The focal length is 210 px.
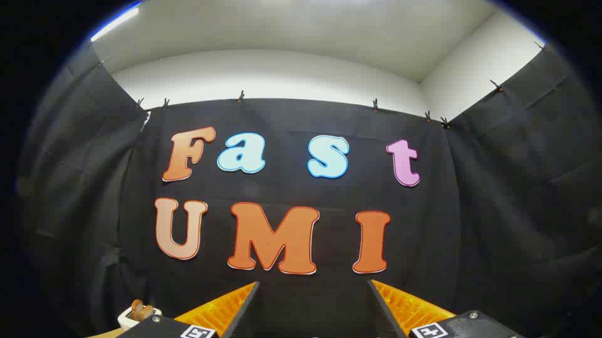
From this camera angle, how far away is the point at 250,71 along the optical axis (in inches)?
66.46

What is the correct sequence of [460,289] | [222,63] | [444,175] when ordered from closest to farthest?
[460,289] → [444,175] → [222,63]

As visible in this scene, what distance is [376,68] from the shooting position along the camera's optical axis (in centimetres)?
204.1

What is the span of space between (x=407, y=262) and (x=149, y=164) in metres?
1.354

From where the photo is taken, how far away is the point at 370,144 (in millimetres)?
931

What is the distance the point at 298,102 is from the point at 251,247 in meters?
0.821

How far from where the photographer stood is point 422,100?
1977 mm

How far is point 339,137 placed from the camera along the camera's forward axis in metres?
0.935

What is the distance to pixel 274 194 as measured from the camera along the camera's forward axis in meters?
0.809

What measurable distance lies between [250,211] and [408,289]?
0.788 m

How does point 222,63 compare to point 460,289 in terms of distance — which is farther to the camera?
point 222,63

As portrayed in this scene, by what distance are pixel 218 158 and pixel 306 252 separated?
595 millimetres

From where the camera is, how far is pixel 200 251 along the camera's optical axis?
0.702 m

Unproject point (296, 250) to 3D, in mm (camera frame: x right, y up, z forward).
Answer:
(-20, -349, 716)

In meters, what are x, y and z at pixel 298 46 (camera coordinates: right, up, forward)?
(-0.057, 1.557, 1.875)

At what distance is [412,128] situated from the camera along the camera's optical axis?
1.014 metres

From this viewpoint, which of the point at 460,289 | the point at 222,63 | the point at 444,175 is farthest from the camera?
the point at 222,63

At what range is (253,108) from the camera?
1002mm

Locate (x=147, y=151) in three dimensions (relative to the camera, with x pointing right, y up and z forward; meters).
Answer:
(-0.832, 0.150, 0.887)

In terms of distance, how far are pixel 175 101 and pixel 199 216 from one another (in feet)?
4.243

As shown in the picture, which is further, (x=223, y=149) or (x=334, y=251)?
(x=223, y=149)

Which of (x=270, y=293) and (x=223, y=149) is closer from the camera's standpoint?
(x=270, y=293)

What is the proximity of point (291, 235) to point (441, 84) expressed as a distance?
2.379 m
